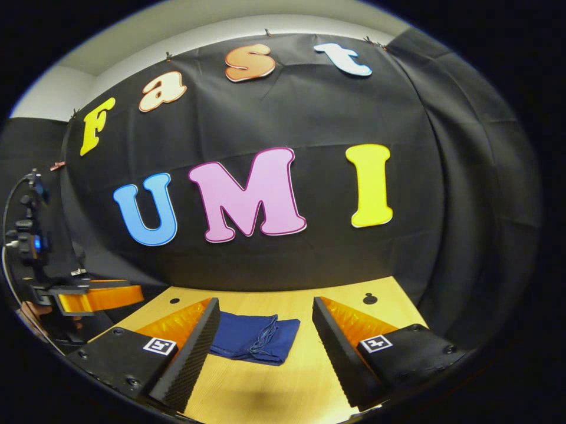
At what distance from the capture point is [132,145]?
534 millimetres

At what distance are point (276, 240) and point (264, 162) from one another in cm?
29.3

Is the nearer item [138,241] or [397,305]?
[397,305]

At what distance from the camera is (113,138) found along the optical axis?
50.7cm

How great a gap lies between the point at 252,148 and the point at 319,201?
28.5 cm

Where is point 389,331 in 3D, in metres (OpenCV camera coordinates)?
(0.066, 0.078, 0.076)

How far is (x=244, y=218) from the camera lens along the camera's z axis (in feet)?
2.00

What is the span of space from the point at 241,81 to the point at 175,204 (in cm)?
56.7

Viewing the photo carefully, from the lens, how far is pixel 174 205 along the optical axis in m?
0.60

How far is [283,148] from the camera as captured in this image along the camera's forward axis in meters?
0.55

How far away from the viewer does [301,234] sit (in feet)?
2.02

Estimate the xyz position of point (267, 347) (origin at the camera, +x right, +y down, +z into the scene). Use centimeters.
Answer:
(-2.8, 41.7, 38.4)

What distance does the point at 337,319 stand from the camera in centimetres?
10.4

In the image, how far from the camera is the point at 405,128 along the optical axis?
0.50 metres

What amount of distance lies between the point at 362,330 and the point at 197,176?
639 mm

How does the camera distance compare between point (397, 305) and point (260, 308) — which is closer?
point (397, 305)

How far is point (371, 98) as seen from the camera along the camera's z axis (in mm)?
490

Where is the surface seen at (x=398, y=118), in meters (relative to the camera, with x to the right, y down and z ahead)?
(0.422, -0.375, 0.498)

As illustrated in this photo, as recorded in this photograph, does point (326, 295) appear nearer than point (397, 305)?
No

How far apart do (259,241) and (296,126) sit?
17.68 inches

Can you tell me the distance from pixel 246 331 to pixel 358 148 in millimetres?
739
